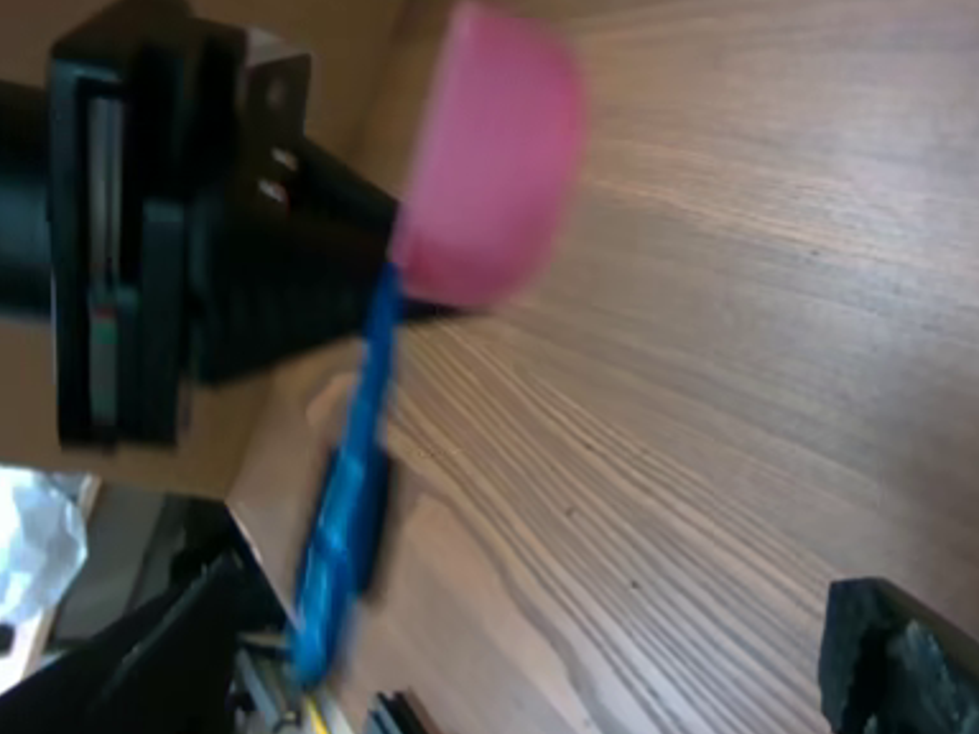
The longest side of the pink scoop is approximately 2.6 inches.
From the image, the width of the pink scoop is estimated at 1.4 inches.
